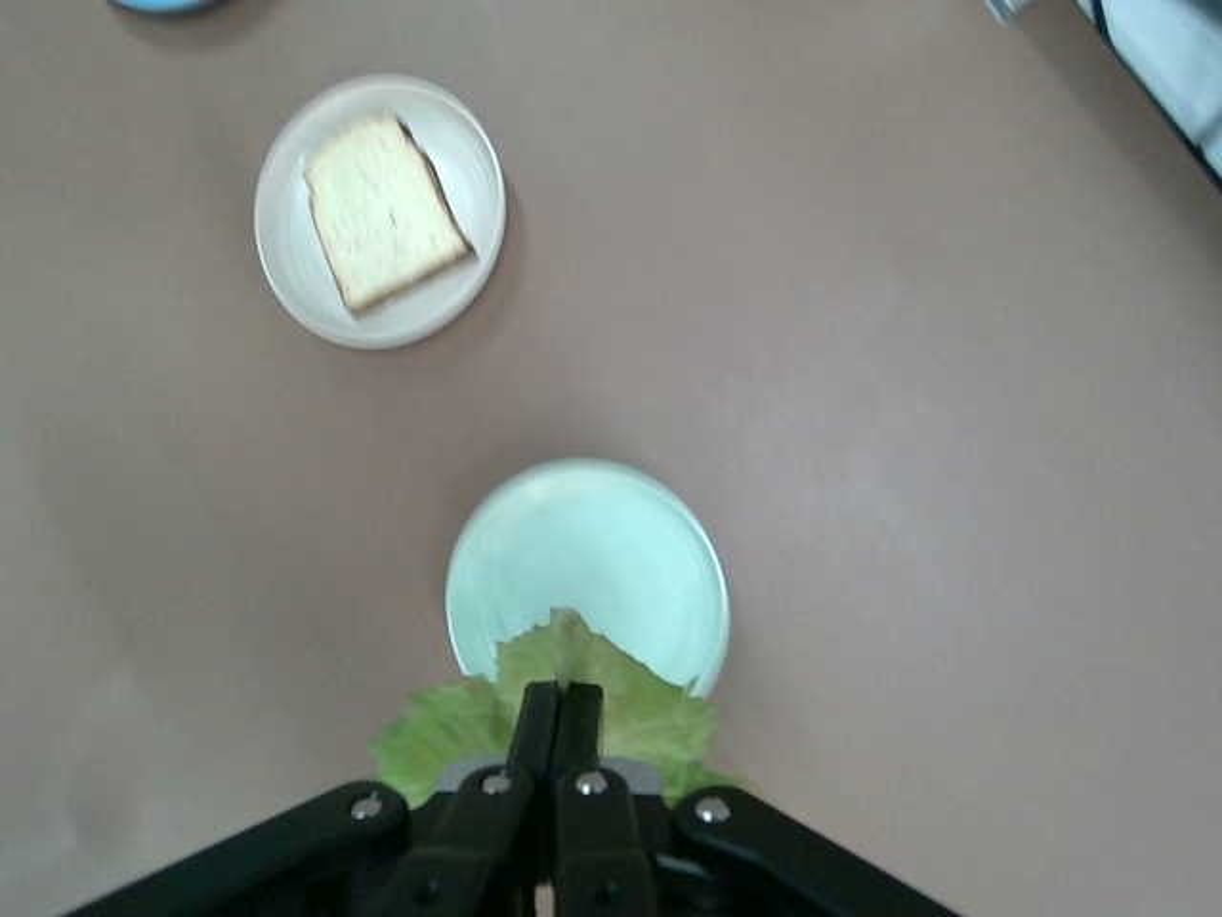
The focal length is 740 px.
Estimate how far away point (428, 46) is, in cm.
56.9
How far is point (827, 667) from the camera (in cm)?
50.8
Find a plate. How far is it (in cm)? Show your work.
Location: (447, 132)
Edge pixels: (347, 83), (412, 340)
Span in pixels = sqrt((412 - 347)^2 + (340 - 83)^2) = 265 px
Actual span ≈ 20.4 cm
Distance = focal length * actual span / span in pixels = 740 * 20.4 / 265 = 57.0 cm
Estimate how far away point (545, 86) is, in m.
0.554
